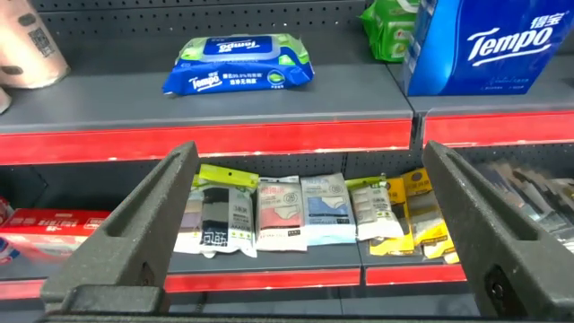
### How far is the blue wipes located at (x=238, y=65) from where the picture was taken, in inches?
15.3 in

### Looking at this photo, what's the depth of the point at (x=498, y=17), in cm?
32.0 cm

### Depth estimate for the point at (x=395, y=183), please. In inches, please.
32.3 in

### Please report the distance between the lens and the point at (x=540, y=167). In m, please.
0.874 m

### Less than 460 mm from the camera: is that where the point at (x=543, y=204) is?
no

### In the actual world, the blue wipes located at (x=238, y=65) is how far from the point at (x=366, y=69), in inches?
7.9 in

